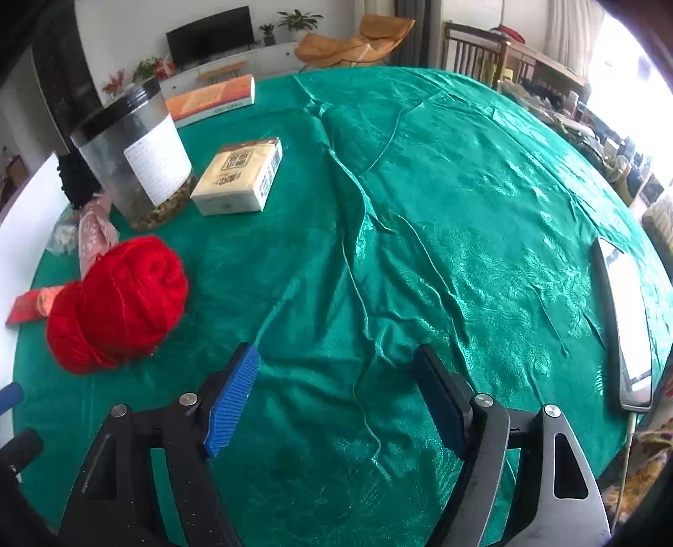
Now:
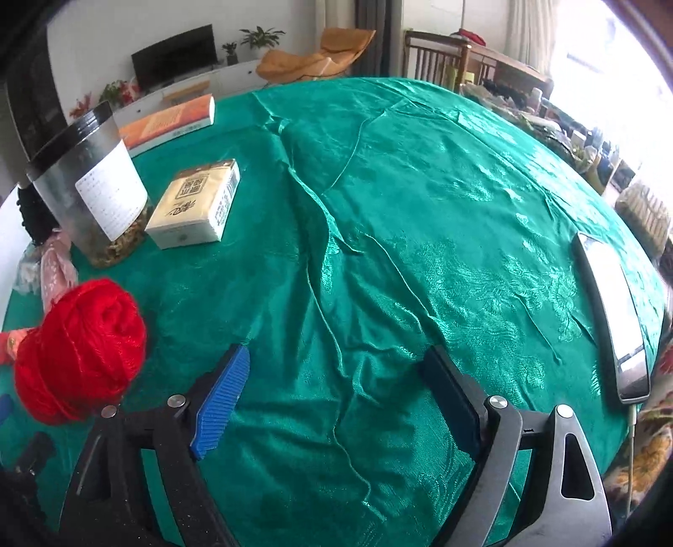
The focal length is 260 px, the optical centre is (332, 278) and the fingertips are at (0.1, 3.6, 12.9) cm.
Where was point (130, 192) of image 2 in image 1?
[176, 162]
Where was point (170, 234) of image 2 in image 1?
[214, 202]
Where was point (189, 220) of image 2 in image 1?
[235, 190]
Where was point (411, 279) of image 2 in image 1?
[436, 259]
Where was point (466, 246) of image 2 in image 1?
[490, 236]
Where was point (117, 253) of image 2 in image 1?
[159, 218]
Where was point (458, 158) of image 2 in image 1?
[490, 154]
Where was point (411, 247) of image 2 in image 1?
[439, 231]
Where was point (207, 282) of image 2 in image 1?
[248, 248]
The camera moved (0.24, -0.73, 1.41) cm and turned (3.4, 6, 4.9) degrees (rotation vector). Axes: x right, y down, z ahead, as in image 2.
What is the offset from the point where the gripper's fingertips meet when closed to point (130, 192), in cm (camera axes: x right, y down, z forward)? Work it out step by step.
Match in image 1: (176, 162)
Lens distortion: too large to triangulate
Depth by eye ≈ 14.3 cm
Right of the camera ≈ -15.2 cm
Down from the camera ≈ -6.5 cm
From the fingertips = (right, down, depth) − fingertips = (-15.2, -6.5, 14.3) − (0.1, 3.6, 12.9) = (-15.3, -10.1, 1.4) cm
Between the fingers? no
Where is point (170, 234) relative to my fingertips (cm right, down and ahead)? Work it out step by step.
Match in image 1: (214, 202)
Lens distortion: too large to triangulate
Depth by eye ≈ 14.8 cm
Right of the camera ≈ -11.0 cm
Down from the camera ≈ -3.0 cm
From the fingertips = (right, down, depth) − fingertips = (-11.0, -3.0, 14.8) − (0.1, 3.6, 12.9) = (-11.1, -6.6, 1.9) cm
Between the fingers? no
